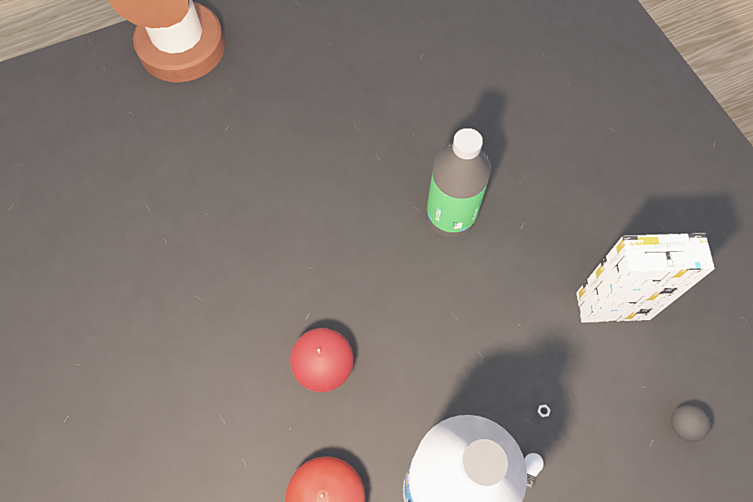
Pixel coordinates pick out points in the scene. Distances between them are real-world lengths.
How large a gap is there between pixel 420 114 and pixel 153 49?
38.2cm

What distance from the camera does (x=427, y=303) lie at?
81.3 centimetres

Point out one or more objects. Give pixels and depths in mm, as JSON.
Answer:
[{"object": "bottle", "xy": [468, 466], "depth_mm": 441}, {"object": "bulb", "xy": [532, 467], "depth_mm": 720}]

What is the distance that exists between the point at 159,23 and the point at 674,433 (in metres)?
0.795

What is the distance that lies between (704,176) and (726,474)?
0.379 m

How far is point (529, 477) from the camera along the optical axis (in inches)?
28.30

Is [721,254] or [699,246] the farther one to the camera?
[721,254]

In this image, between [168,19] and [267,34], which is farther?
[267,34]

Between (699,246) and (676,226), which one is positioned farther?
(676,226)

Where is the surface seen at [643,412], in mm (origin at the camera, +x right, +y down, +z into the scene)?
(306, 186, 761)

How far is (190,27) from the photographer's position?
0.899 meters

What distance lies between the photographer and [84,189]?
2.875 feet

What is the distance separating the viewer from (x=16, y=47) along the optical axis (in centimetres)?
181.5

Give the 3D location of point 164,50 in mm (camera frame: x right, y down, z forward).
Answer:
(-294, -278, 920)

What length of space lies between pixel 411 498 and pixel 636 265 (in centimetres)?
30.9

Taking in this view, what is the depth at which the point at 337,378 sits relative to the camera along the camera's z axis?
0.727 m

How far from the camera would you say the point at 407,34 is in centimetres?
97.8

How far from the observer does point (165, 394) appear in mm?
770
